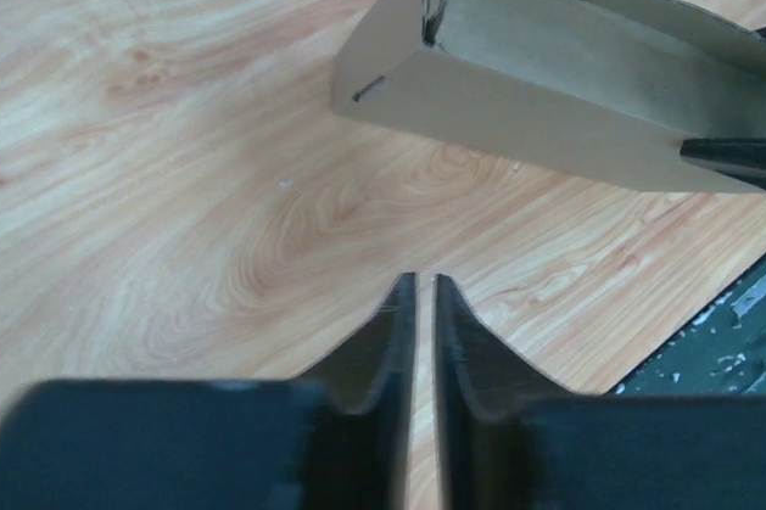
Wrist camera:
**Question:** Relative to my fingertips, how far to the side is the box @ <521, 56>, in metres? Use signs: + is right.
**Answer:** 0.027

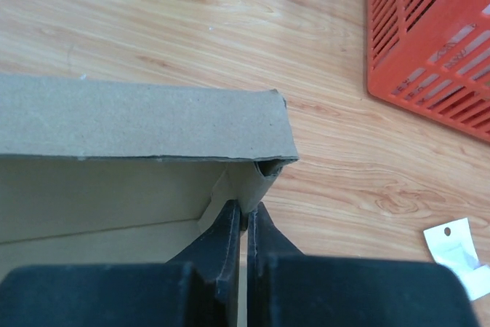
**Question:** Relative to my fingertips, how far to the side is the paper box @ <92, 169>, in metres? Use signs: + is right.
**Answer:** -0.056

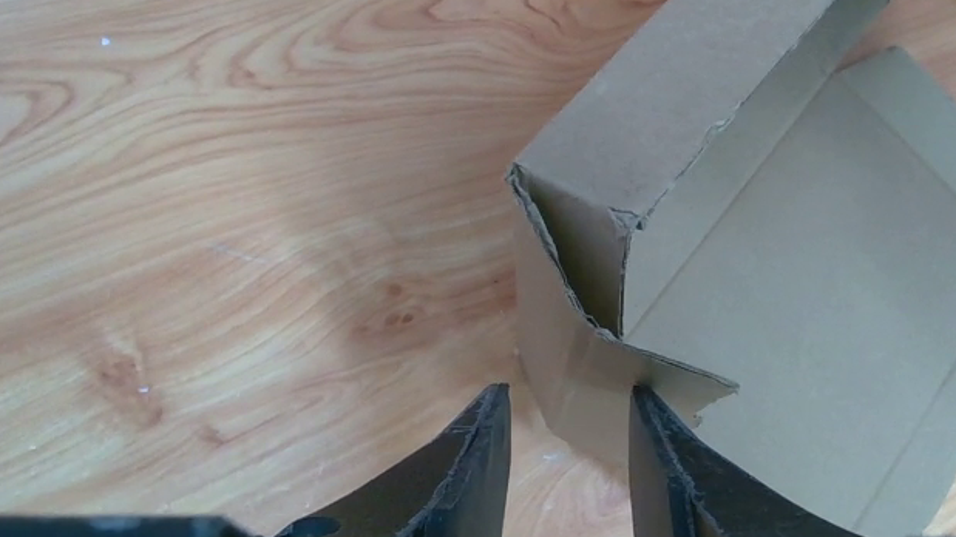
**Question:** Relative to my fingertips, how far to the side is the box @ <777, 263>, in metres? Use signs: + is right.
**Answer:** 0.089

